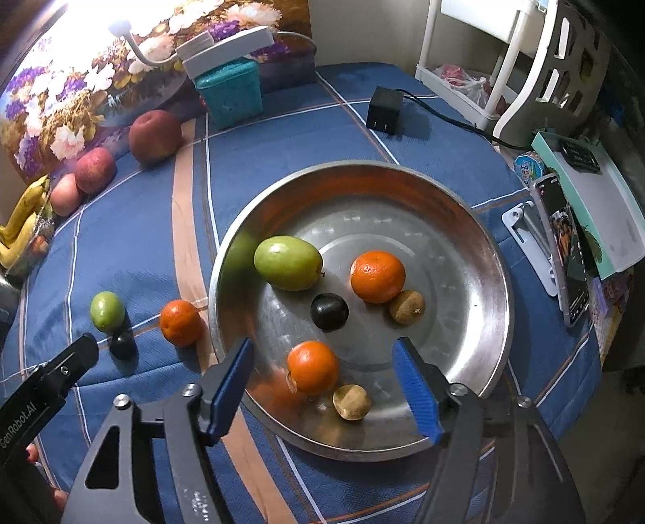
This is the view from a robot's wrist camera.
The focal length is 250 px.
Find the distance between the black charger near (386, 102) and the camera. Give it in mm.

232mm

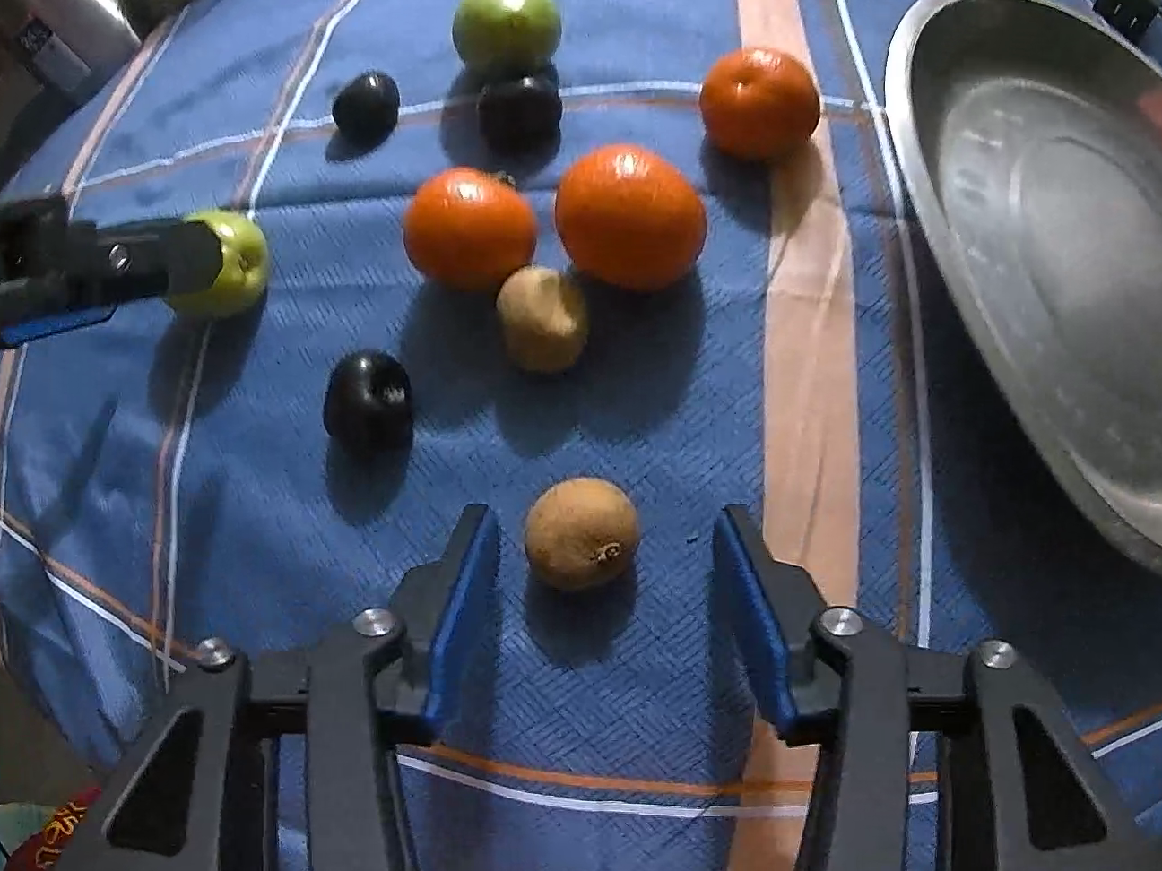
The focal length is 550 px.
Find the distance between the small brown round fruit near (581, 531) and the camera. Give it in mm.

115mm

